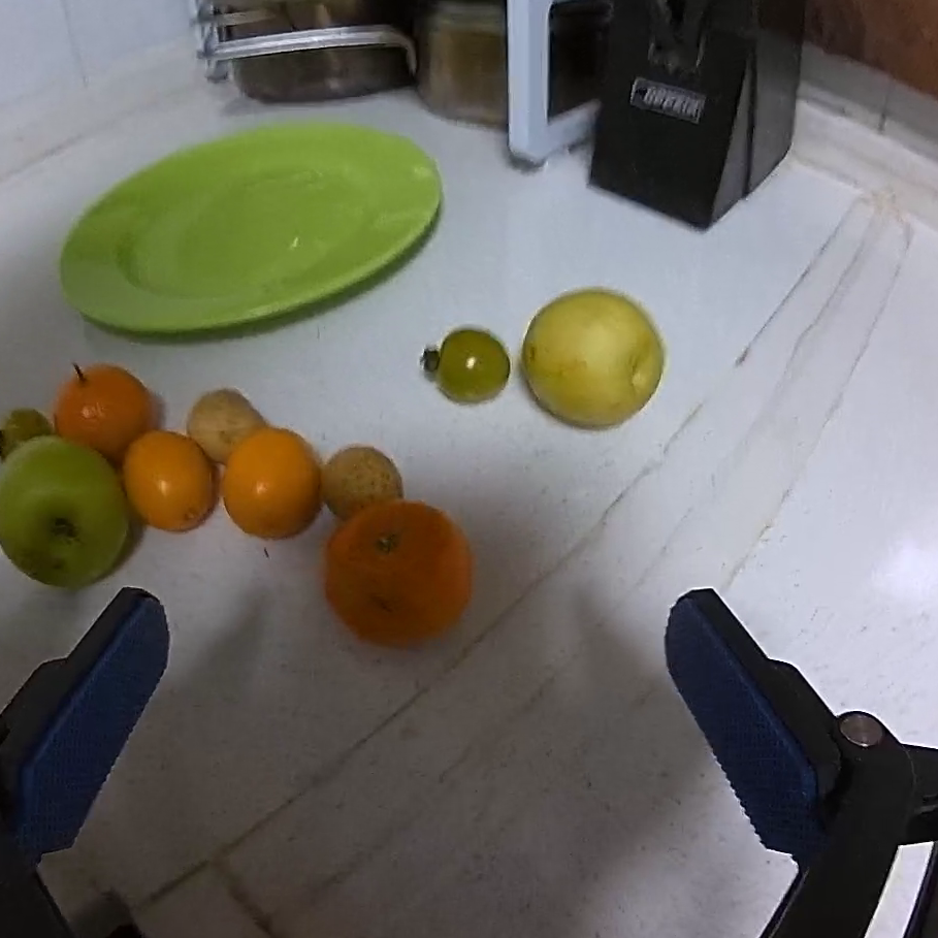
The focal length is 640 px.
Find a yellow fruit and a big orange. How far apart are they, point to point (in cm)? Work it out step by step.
Yellow fruit: at (594, 358), depth ≈ 20.7 cm
Big orange: at (398, 572), depth ≈ 16.4 cm
Offset across the image ≈ 8.8 cm
Depth offset = 20.7 - 16.4 = 4.3 cm
Straight-line distance = sqrt(offset across the image^2 + depth offset^2) = sqrt(8.8^2 + 4.3^2) = 9.8 cm
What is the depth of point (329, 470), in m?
0.20
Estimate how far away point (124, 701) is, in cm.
8.7
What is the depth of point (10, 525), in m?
0.17
